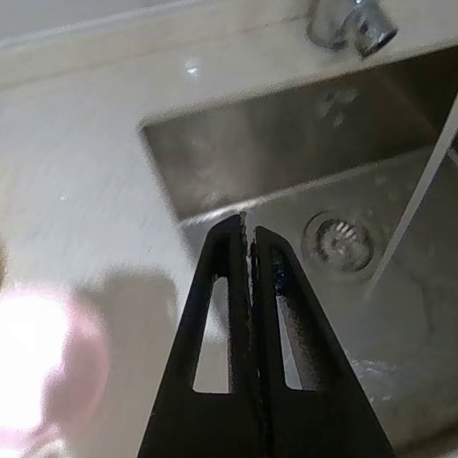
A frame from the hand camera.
Am I right that the drain strainer is wider than 20 cm? Yes or no?

No.

Next, the distance between the drain strainer seen at (340, 245) and the pink bowl seen at (27, 361).

About 47.0 cm.

If I'm looking through this camera, how far away is the pink bowl?

About 43.6 cm.

